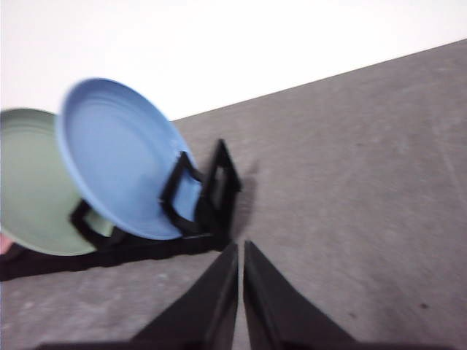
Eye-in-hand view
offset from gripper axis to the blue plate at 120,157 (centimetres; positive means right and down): -13.7, 4.8
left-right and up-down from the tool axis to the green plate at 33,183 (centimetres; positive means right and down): -25.0, 8.3
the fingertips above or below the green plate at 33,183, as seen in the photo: below
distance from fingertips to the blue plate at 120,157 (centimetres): 29.7
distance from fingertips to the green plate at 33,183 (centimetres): 37.4
